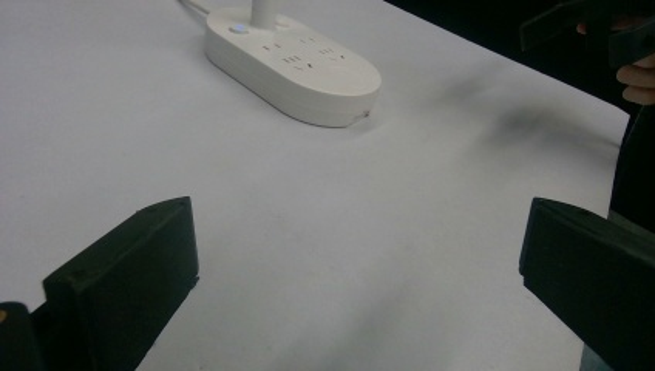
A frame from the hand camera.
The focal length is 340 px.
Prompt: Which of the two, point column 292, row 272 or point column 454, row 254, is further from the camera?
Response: Point column 454, row 254

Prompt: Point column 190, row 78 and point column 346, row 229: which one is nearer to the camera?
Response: Point column 346, row 229

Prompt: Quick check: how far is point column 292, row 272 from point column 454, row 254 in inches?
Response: 4 inches

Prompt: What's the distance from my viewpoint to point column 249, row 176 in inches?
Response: 8 inches

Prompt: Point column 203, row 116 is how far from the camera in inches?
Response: 10 inches

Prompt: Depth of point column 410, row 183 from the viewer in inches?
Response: 10 inches

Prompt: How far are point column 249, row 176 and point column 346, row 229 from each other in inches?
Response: 3 inches

